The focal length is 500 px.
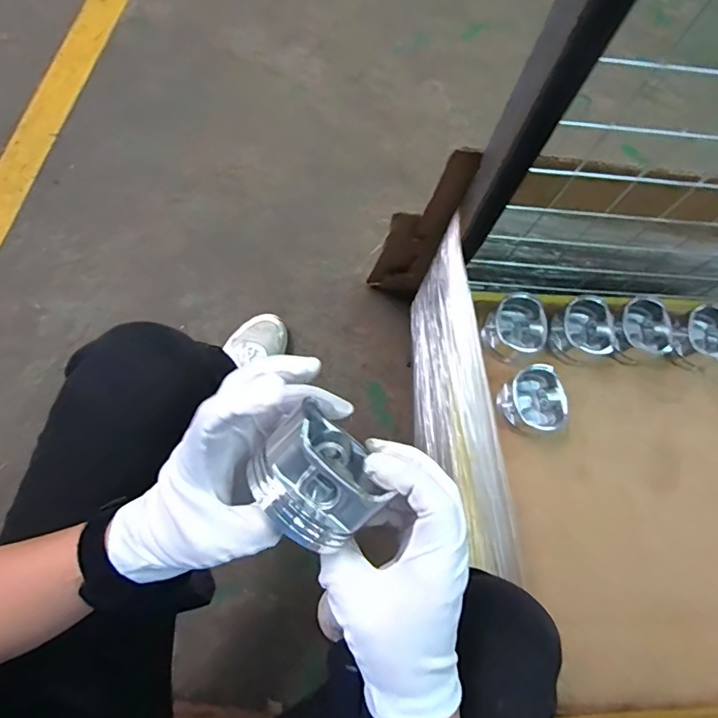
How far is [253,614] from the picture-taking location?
74.5 centimetres

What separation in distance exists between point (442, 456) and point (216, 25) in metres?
1.104

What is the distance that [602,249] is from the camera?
1.922ft

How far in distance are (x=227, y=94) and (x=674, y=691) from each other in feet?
4.129

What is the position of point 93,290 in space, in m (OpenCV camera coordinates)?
(-0.469, -0.121, 0.879)

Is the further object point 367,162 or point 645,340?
point 367,162

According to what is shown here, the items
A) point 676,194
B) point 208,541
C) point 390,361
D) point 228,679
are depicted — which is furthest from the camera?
point 390,361

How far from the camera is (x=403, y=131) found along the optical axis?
102.7 centimetres

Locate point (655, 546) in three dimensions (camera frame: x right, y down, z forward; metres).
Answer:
(0.347, 0.219, 0.580)

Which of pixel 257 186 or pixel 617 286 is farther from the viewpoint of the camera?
pixel 257 186

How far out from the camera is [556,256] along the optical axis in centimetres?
60.9

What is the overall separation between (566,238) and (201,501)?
19.18 inches

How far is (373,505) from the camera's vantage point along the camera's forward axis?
10.77 inches

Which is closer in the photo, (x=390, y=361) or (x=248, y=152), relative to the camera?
(x=390, y=361)

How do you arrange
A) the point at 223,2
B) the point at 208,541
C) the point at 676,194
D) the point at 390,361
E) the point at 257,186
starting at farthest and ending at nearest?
the point at 223,2
the point at 257,186
the point at 390,361
the point at 676,194
the point at 208,541

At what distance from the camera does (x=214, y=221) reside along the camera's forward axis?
94.6 centimetres

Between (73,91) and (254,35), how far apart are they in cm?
41.5

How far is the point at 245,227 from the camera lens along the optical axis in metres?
0.940

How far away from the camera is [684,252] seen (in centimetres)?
58.7

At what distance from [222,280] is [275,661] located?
0.611 metres

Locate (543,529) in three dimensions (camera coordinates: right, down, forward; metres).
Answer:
(0.219, 0.203, 0.592)

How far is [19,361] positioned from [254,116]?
26.67 inches

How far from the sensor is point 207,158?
1011 millimetres
